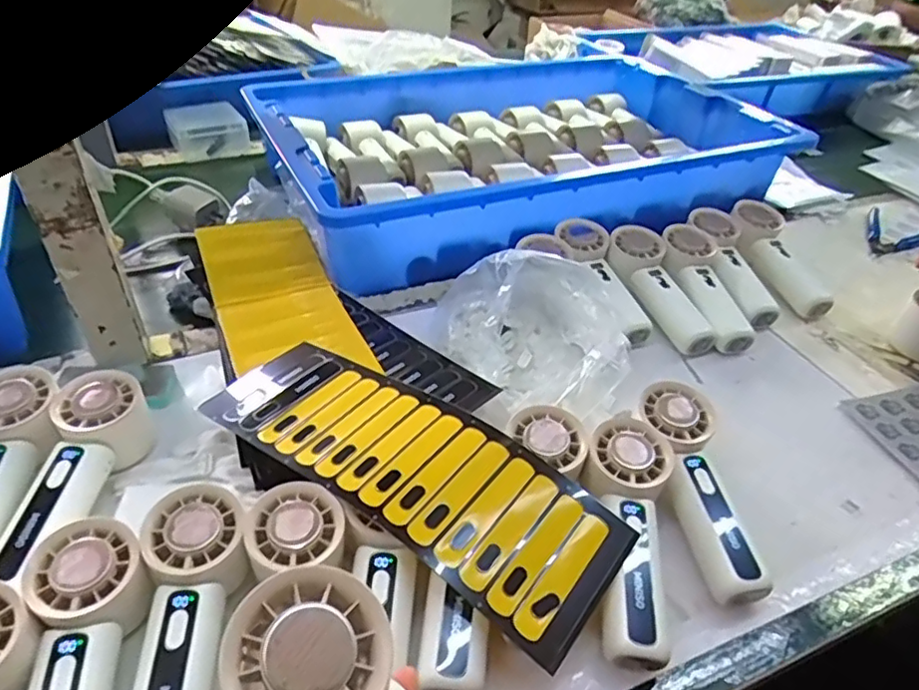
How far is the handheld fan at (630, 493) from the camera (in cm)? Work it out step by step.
Edge pixels: (627, 411), (622, 663)
Real size ≈ 16.2 cm
Size in pixels = √((627 − 622)² + (663 − 411)²) = 252 px
Focal length ≈ 630 px
Distance = focal length × real size / size in pixels = 630 × 16.2 / 252 = 40.5 cm
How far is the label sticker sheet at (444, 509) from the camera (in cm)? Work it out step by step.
Edge pixels: (267, 360), (596, 608)
Real size ≈ 27.8 cm
Size in pixels = √((596 − 267)² + (608 − 360)²) = 412 px
Distance = focal length × real size / size in pixels = 630 × 27.8 / 412 = 42.5 cm
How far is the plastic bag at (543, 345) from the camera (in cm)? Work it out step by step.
Edge pixels: (430, 341), (629, 341)
Real size ≈ 16.8 cm
Size in pixels = 629 − 430 = 199 px
Distance = focal length × real size / size in pixels = 630 × 16.8 / 199 = 53.2 cm
